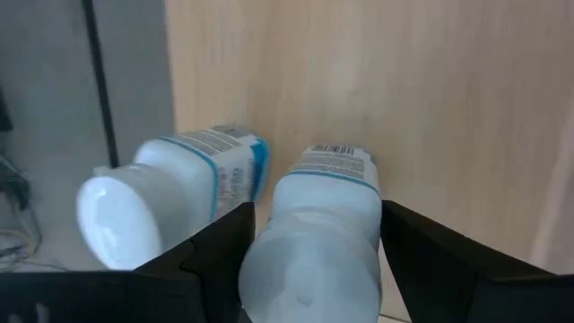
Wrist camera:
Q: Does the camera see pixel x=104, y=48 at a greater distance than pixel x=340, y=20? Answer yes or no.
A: yes
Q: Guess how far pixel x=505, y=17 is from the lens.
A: approx. 4.4 inches
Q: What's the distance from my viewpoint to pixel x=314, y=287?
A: approx. 2.8 inches
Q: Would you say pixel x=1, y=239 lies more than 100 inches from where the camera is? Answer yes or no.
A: no
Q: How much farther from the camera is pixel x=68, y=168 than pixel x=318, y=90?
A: approx. 49.2 inches
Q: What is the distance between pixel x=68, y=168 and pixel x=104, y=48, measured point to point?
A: approx. 25.2 inches
